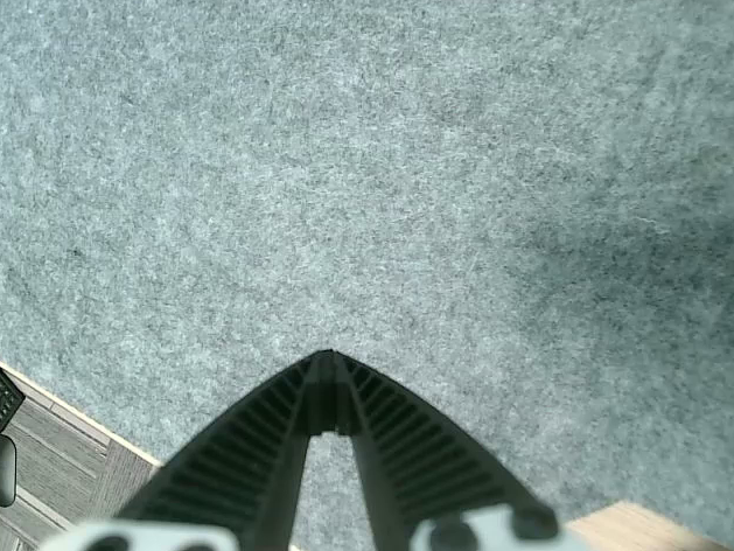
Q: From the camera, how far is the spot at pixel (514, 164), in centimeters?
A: 20.3 centimeters
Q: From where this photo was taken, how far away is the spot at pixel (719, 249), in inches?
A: 7.3 inches
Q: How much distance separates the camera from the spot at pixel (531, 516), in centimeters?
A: 7.6 centimeters
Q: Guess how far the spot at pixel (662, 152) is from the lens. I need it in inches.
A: 7.4 inches
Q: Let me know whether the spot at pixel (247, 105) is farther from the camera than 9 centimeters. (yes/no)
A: yes
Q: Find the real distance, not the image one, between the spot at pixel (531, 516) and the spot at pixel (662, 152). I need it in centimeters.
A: 15.9 centimeters
